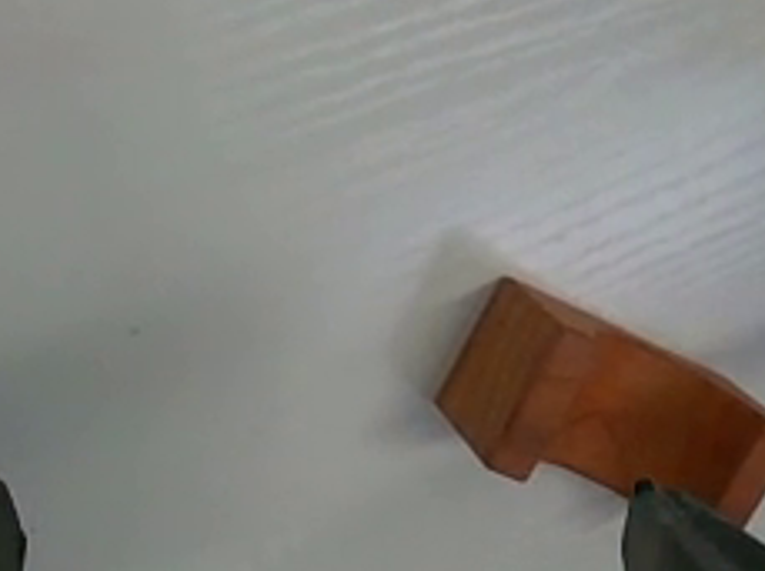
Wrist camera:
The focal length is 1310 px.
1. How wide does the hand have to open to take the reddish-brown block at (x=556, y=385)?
3 centimeters
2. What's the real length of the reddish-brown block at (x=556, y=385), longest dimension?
6 centimeters
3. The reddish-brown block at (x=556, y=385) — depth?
23 centimeters
